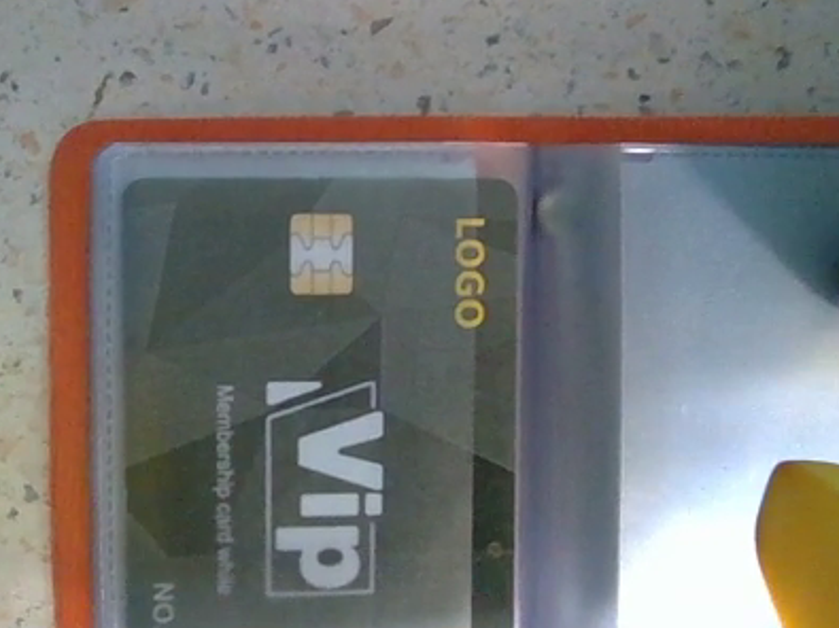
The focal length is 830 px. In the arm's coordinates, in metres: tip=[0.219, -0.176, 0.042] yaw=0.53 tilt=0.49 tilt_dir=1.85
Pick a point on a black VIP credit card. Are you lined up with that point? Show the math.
Black VIP credit card: at (315, 351)
Going straight down, the gripper lands at: (325, 442)
Offset right in the picture ≈ 0.000 m
Offset up in the picture ≈ 0.013 m
Picture right, in the arm's axes = (cos(yaw), sin(yaw)) = (cos(0.53), sin(0.53)) = (0.863, 0.506)
Picture up, in the arm's axes = (-sin(yaw), cos(yaw)) = (-0.506, 0.863)
Move = offset right × picture right + offset up × picture up = 0.000 × (0.863, 0.506) + 0.013 × (-0.506, 0.863) = (-0.007, 0.011) m
New position = tip + move = (0.219, -0.176) + (-0.007, 0.011) = (0.212, -0.165) m
Distance to move = √((-0.007)² + 0.011²) = 0.013 m
Lined up (within 0.02 m)? 0.013 < 0.02, so yes
